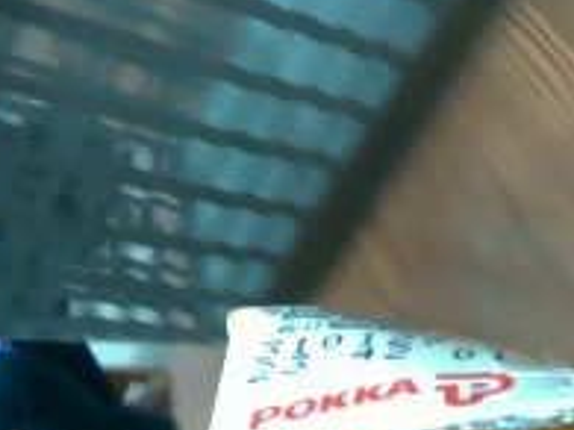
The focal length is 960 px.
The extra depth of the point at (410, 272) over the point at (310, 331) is 42.5 centimeters.
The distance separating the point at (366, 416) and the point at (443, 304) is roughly 41.4 centimeters.
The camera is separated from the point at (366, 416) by 7.6 centimeters.
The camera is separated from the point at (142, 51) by 45.1 centimeters.
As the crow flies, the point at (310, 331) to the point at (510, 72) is 41.2 centimeters.
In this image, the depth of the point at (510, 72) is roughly 47.7 centimeters.
